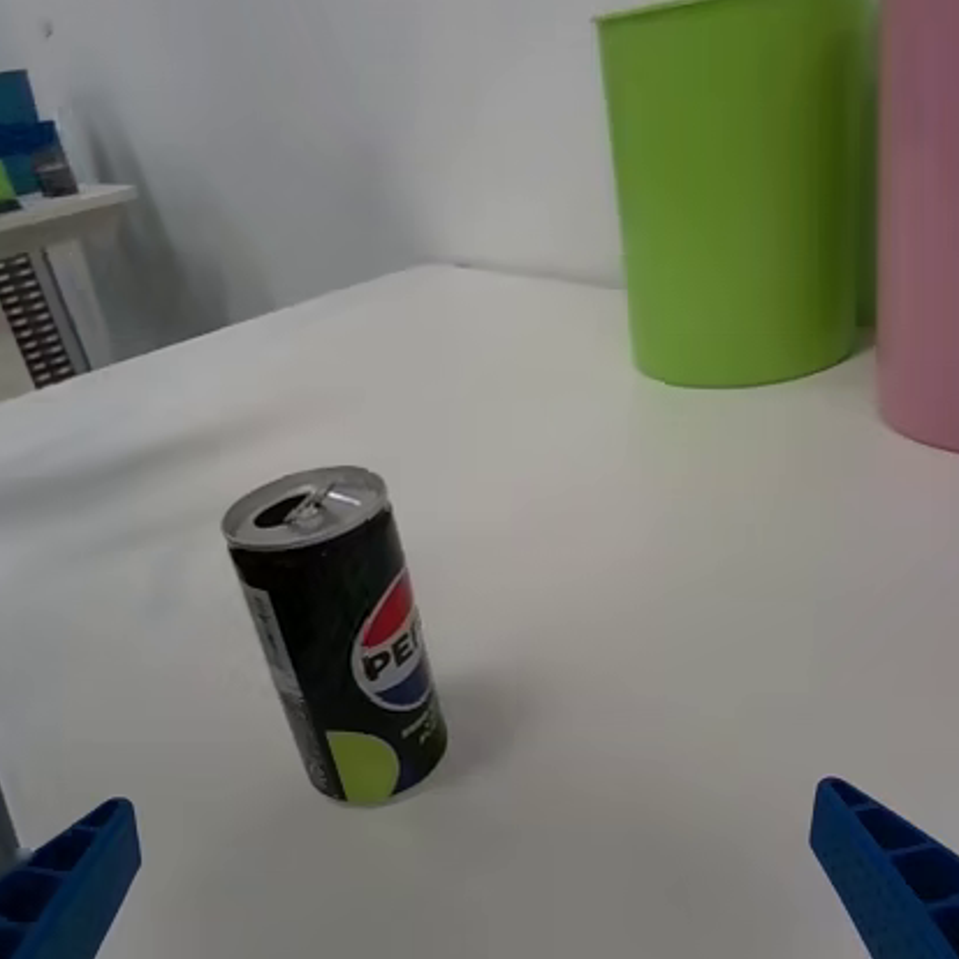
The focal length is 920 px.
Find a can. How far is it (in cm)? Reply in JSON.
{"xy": [341, 635], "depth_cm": 27.4}
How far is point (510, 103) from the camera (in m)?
0.855
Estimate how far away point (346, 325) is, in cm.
90.5
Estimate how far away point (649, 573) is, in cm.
40.6
